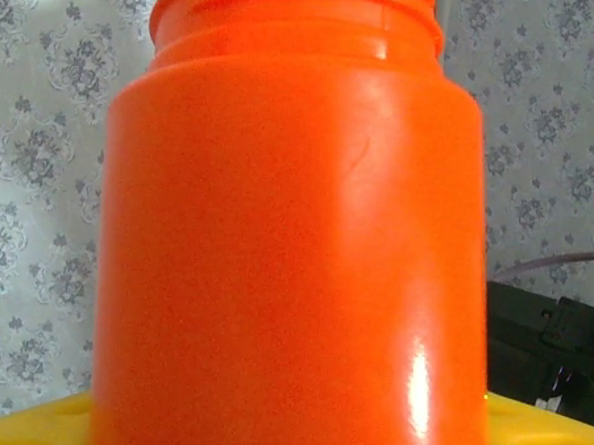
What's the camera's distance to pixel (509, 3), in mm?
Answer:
approximately 657 mm
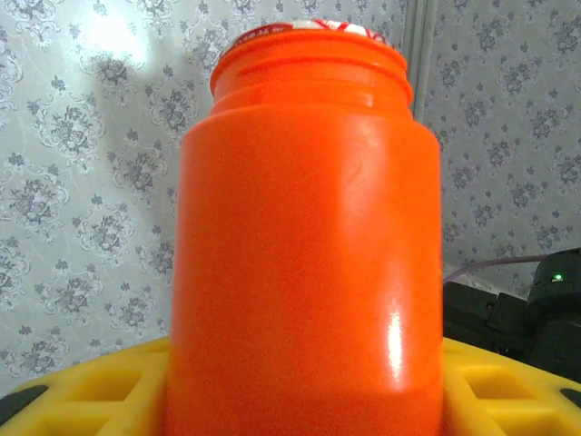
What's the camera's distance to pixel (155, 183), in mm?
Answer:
approximately 459 mm
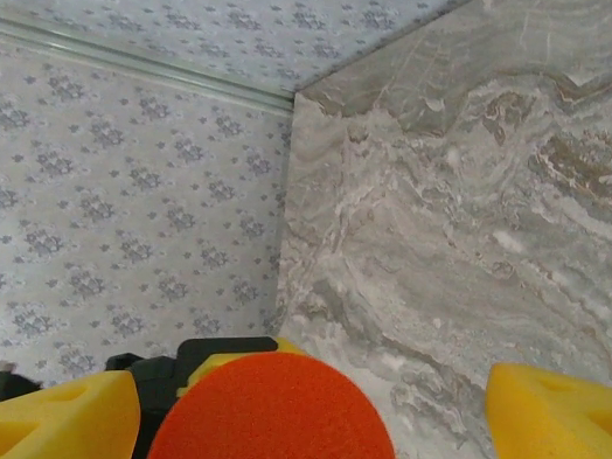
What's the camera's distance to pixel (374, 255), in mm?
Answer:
approximately 566 mm
